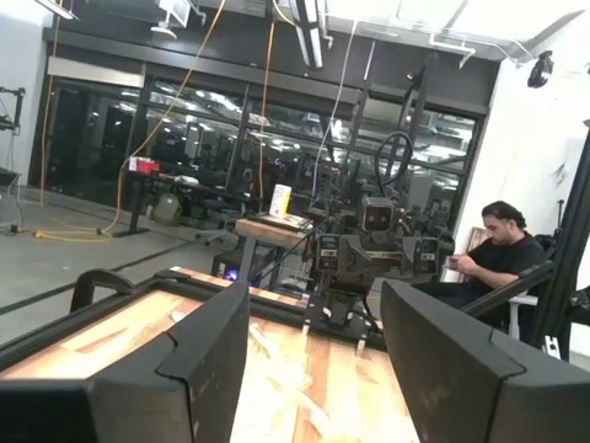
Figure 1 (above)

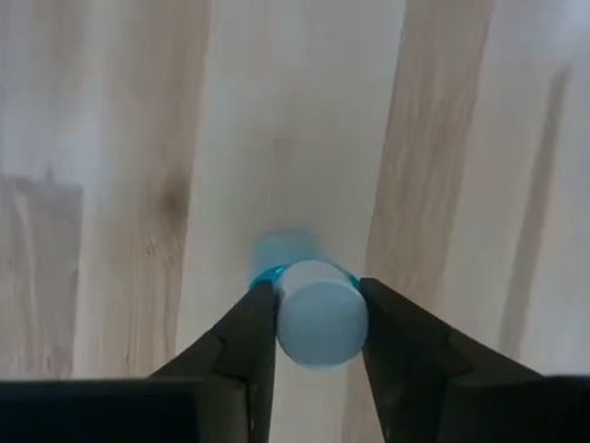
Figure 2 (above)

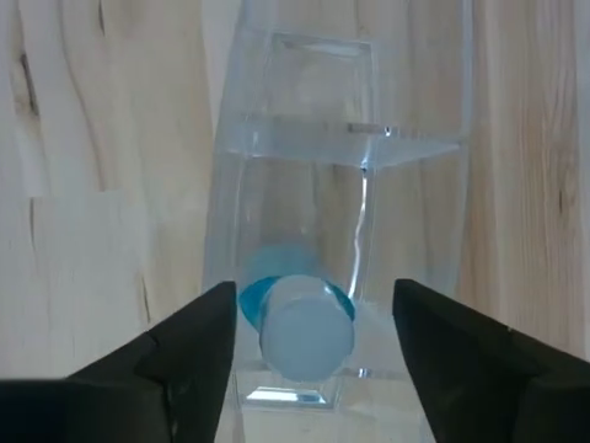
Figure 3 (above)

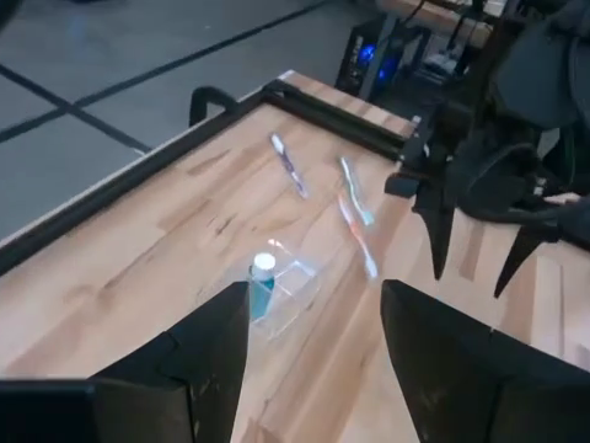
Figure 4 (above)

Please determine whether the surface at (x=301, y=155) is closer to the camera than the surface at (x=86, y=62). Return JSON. {"result": true}
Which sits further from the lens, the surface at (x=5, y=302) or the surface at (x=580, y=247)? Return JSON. {"result": "surface at (x=580, y=247)"}
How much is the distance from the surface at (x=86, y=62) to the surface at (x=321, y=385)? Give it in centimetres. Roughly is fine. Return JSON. {"result_cm": 284}
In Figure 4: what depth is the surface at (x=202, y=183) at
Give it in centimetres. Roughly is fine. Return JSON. {"result_cm": 62}
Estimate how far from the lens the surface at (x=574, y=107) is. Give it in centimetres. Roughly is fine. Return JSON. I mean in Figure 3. {"result_cm": 20}
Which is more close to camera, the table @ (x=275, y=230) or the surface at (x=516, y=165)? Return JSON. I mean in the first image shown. {"result": "table @ (x=275, y=230)"}
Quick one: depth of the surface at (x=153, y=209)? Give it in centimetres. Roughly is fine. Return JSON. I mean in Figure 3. {"result_cm": 18}
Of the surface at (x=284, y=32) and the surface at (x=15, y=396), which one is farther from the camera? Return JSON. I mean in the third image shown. {"result": "surface at (x=284, y=32)"}
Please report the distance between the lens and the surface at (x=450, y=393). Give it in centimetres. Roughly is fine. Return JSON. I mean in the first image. {"result_cm": 7}
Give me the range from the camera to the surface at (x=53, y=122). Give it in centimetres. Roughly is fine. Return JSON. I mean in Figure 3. {"result_cm": 18}
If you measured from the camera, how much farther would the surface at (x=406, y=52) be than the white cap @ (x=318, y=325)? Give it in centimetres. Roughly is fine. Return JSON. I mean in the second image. {"result_cm": 10}
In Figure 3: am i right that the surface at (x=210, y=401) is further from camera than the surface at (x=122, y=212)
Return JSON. {"result": false}
